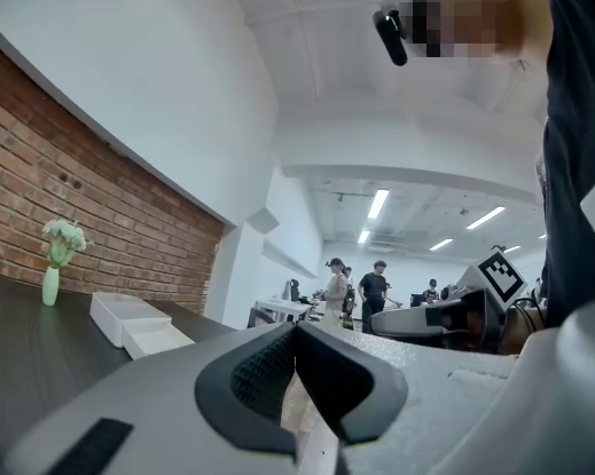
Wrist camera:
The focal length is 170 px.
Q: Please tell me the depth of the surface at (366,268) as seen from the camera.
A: about 5452 mm
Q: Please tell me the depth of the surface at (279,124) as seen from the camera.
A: about 1861 mm
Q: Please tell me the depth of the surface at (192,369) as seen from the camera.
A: about 51 mm
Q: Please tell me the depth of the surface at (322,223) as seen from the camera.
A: about 5273 mm
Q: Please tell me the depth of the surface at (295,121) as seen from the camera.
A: about 1813 mm
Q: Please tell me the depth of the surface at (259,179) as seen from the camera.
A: about 1526 mm
